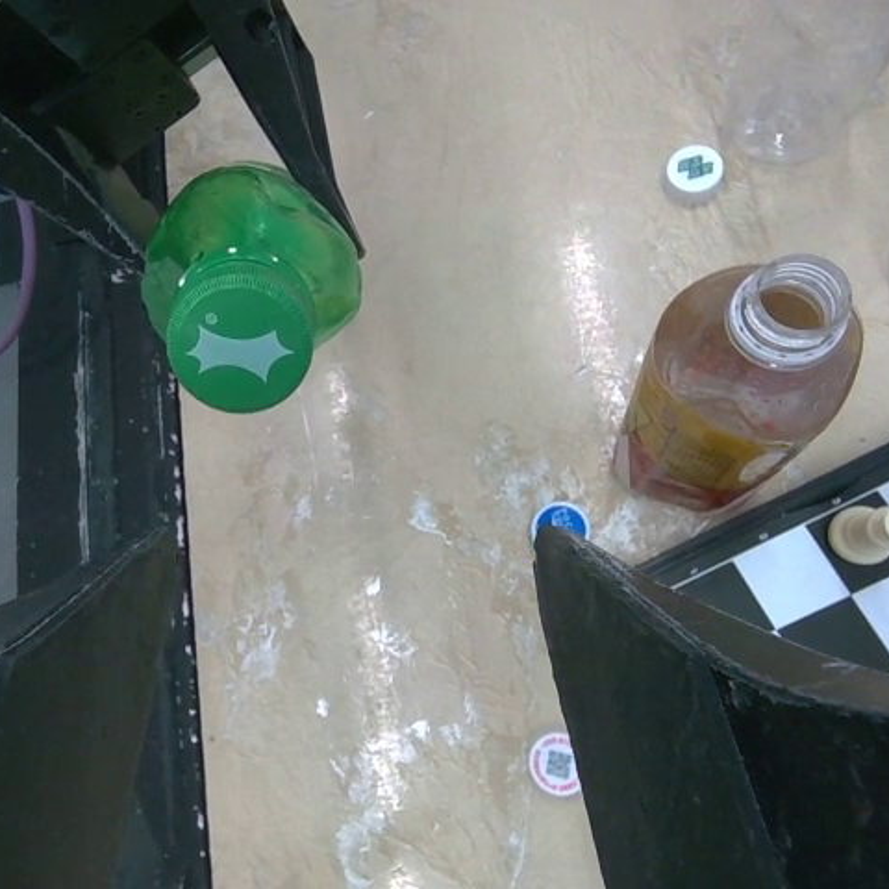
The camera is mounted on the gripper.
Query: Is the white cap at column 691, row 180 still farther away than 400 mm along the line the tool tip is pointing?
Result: no
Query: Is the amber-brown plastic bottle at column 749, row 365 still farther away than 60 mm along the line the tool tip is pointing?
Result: yes
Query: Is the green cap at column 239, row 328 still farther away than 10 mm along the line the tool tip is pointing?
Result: yes
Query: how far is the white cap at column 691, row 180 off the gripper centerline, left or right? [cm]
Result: About 18.0 cm right.
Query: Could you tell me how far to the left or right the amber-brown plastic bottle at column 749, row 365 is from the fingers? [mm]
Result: Roughly 120 mm right.
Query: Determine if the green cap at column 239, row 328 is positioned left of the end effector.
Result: yes
